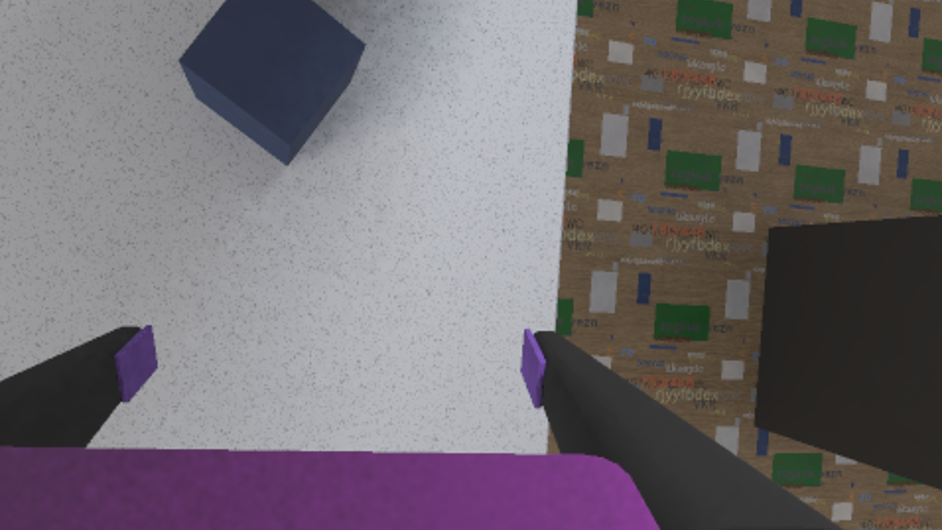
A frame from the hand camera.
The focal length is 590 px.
Which direction, left or right, aligns the end effector with the block?
Left.
sideways offset the spot at pixel (399,438) vs gripper
Right: 0.5 in.
In its own camera frame, must the tool tip rise or drop to point straight at the block?
Up.
Can you tell how far the block is from the camera?
Roughly 10.0 in.
sideways and vertical correction to aim the gripper at the spot at pixel (316,361)?
Left: 1.3 in, down: 3.4 in.
What lateral correction lines the TCP up with the spot at pixel (442,339)?
Right: 1.5 in.
Find the gripper-frame vertical offset from the pointing axis to the spot at pixel (399,438).
Down: 5.2 in.
